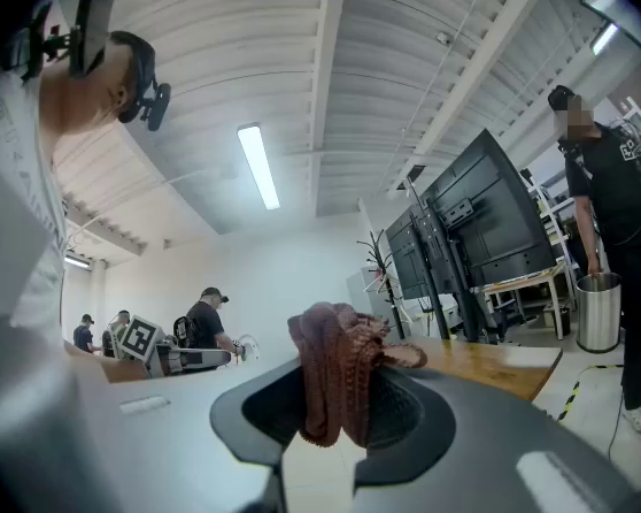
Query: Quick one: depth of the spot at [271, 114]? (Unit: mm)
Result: Looks like 1422 mm.
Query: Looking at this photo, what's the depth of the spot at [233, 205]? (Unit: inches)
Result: Depth: 99.2 in.
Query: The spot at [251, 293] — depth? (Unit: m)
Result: Looks like 2.553 m.
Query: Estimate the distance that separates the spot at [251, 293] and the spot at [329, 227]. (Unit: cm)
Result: 170.6 cm
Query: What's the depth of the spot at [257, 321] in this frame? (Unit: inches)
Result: Roughly 95.1 in.
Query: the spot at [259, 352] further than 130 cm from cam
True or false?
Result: true
